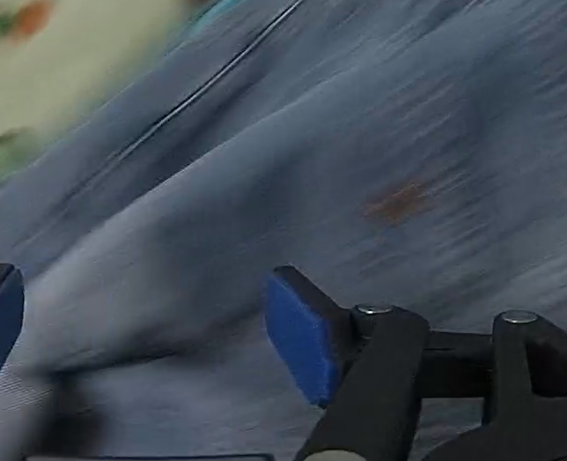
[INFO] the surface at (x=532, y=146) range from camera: 20cm
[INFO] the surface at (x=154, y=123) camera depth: 36cm
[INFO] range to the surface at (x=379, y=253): 21cm
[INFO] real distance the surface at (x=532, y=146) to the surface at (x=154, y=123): 23cm
